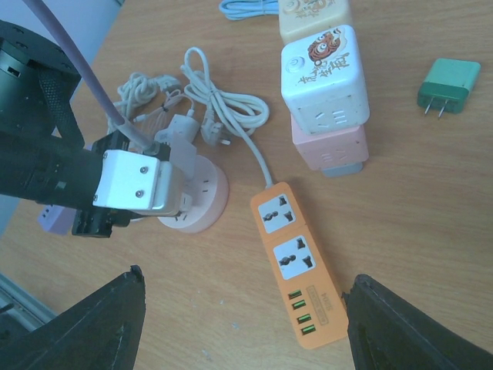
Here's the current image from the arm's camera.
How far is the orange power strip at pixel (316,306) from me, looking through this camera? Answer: Roughly 26.5 cm from the viewpoint.
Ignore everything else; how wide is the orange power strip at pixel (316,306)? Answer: Approximately 4.8 cm.
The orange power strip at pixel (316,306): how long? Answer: Estimated 15.5 cm.
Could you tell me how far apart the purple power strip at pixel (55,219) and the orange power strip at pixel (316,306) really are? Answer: That's roughly 43.6 cm.
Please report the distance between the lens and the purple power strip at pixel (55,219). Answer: I'd say 48.9 cm.
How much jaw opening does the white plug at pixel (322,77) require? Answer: Just about 5.6 cm.
